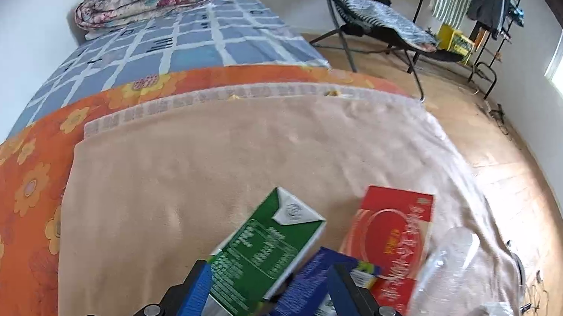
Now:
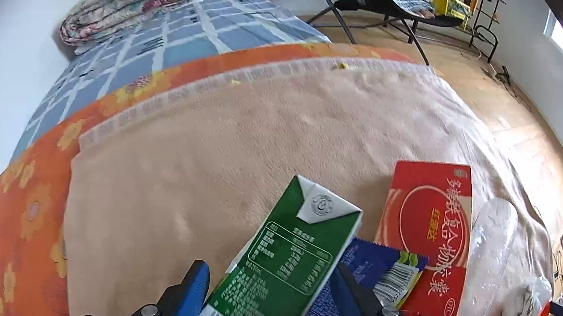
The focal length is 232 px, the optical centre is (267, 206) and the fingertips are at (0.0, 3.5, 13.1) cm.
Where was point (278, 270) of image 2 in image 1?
[252, 258]
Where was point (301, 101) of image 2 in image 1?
[292, 121]
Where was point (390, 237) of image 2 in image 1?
[353, 248]
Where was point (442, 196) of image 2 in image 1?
[403, 219]
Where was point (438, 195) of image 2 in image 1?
[399, 218]
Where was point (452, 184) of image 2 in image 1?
[414, 210]
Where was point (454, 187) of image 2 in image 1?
[416, 212]
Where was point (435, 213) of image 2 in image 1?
[395, 232]
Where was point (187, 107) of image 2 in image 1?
[189, 113]
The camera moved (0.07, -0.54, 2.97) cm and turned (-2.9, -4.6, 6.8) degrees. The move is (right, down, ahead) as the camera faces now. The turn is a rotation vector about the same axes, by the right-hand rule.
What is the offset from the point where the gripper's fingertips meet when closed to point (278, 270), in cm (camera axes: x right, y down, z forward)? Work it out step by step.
Match in image 1: (252, 258)
Lens distortion: small
Corrected for the turn = (252, 258) rotated by (2.9, 4.6, -6.8) degrees = (276, 246)
Shift in y = 246 − 270 = -24 px
Pixels from centre = 246 − 206 = 40 px
Depth = (focal length × move down − pixels from centre × move ahead) ÷ shift = (232 × (-0.54) − 40 × 2.97) ÷ (-24) = (-125.28 − 118.8) ÷ (-24) = -244.08 ÷ (-24) = 10.2 cm
Right of the camera = (x − centre x) × depth ÷ focal length = (278 − 267) × 10.2 ÷ 232 = 0.5 cm
Down from the camera = (y − centre y) × depth ÷ focal length = (270 − 206) × 10.2 ÷ 232 = 2.8 cm
From the fingertips = (right, down, depth) − fingertips = (0.5, 2.8, 10.2) − (0.0, 3.5, 13.1) = (0.5, -0.7, -2.9) cm
Would the fingertips close on that exact spot? maybe
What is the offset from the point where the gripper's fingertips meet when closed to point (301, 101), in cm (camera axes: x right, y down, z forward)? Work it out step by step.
Match in image 1: (292, 121)
Lens distortion: small
Corrected for the turn = (292, 121) rotated by (2.9, 4.6, -6.8) degrees = (300, 103)
Shift in y = 103 − 101 = 2 px, too small to triangulate
Depth ≈ 25.2 cm
Right of the camera ≈ 4.1 cm
Down from the camera ≈ -12.5 cm
From the fingertips = (right, down, depth) − fingertips = (4.1, -12.5, 25.2) − (0.0, 3.5, 13.1) = (4.1, -16.0, 12.1) cm
Would the fingertips close on that exact spot? no
